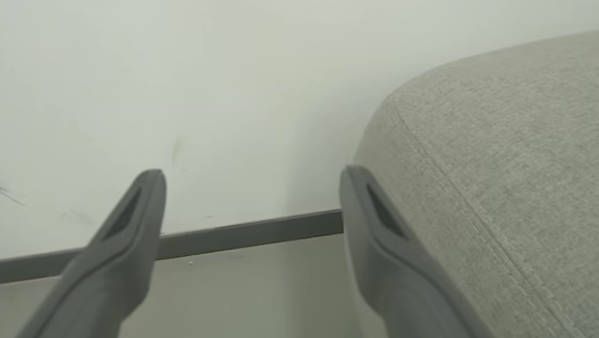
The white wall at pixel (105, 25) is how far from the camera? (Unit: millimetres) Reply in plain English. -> The distance between the lens and the white wall at pixel (105, 25) is 513 mm.
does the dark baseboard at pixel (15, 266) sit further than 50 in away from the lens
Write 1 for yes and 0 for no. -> 0
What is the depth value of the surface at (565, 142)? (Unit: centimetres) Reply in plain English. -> From the viewpoint of this photo, the surface at (565, 142) is 24.6 cm away.
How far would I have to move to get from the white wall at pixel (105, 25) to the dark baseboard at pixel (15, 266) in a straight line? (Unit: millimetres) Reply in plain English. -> Measured point to point, the white wall at pixel (105, 25) and the dark baseboard at pixel (15, 266) are 445 mm apart.
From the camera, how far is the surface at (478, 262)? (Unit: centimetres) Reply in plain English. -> The camera sees the surface at (478, 262) at a depth of 23.0 cm.
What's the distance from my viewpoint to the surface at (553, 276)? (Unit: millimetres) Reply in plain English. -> Relative to the camera, the surface at (553, 276) sits at a depth of 199 mm.
